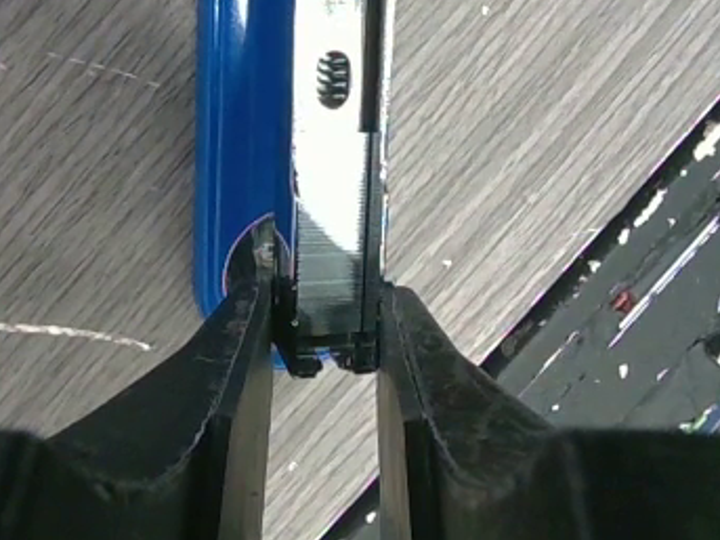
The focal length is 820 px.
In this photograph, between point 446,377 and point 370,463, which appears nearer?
point 446,377

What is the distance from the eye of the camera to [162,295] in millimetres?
160

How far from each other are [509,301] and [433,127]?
0.149 ft

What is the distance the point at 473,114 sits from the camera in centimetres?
16.8

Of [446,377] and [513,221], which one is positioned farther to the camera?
[513,221]

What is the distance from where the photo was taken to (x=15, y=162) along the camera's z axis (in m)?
0.143

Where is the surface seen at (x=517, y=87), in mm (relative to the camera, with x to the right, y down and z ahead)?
(33, -38, 169)

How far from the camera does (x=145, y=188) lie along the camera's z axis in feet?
0.498

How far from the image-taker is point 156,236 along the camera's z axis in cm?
15.6

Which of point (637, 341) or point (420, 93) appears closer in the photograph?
point (420, 93)

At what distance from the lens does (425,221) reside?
173 mm

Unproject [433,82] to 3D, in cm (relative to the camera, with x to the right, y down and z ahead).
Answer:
(1.5, -3.7, 16.3)

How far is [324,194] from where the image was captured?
0.430 ft

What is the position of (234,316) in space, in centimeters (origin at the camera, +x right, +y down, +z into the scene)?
(-1.9, 0.7, 12.5)

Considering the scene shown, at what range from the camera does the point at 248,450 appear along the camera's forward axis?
10.5cm

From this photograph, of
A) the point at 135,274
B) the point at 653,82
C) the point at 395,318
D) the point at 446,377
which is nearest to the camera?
the point at 446,377

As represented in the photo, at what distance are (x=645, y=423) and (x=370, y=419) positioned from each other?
7.5 cm

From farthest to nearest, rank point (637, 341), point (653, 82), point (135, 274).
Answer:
point (637, 341), point (653, 82), point (135, 274)

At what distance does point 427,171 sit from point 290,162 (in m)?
0.046

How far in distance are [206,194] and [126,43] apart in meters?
0.031

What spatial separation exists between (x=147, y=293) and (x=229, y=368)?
6.3 centimetres

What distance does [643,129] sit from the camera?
183mm

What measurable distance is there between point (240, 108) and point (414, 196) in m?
0.044
